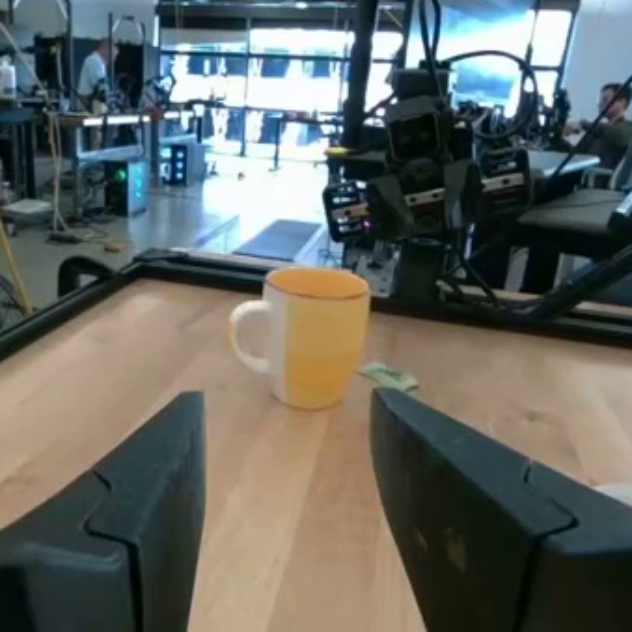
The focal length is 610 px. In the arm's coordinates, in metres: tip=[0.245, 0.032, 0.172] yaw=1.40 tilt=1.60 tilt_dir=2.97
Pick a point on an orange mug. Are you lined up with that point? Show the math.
Orange mug: pixel (312, 306)
Going straight down, the gripper lands: below the picture
Offset right in the picture ≈ 0.057 m
Offset up in the picture ≈ 0.340 m
Picture right, in the arm's axes = (cos(yaw), sin(yaw)) = (cos(1.40), sin(1.40)) = (0.170, 0.985)
Picture up, in the arm's axes = (-sin(yaw), cos(yaw)) = (-0.985, 0.170)
Move = offset right × picture right + offset up × picture up = 0.057 × (0.170, 0.985) + 0.340 × (-0.985, 0.170) = (-0.325, 0.114) m
Goal = tip + move = (0.245, 0.032) + (-0.325, 0.114) = (-0.080, 0.146) m
Distance to move = √((-0.325)² + 0.114²) = 0.344 m
Lined up (within 0.02 m)? 0.344 ≥ 0.02, so no
